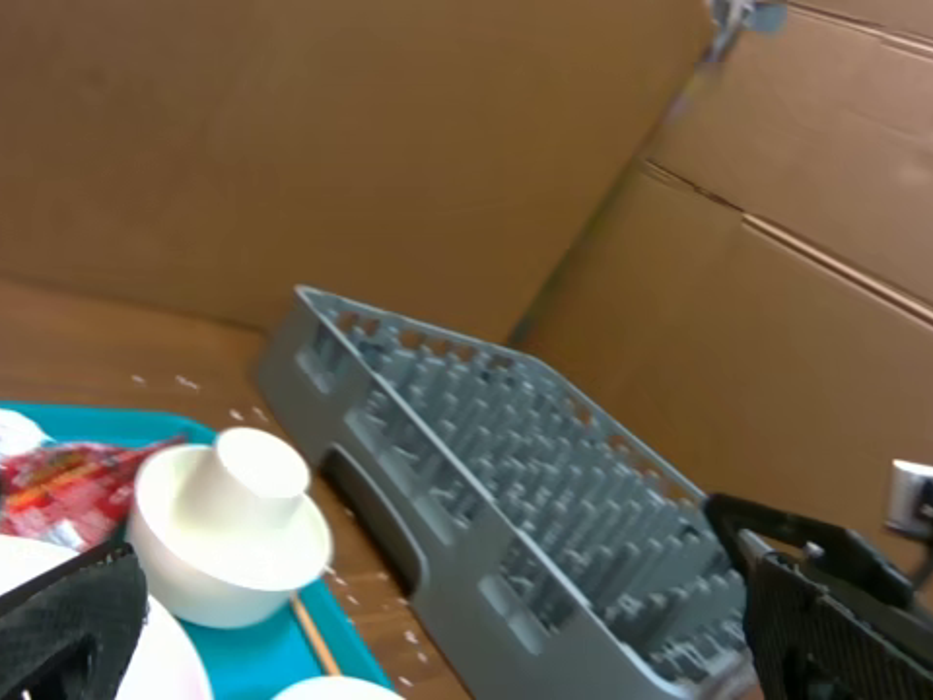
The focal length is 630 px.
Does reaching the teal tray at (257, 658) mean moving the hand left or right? Left
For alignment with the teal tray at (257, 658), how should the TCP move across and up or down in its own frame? Left by 10.5cm / down by 23.5cm
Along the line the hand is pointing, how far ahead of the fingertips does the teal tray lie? ~16.8cm
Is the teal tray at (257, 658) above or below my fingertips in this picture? Below
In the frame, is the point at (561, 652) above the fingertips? No
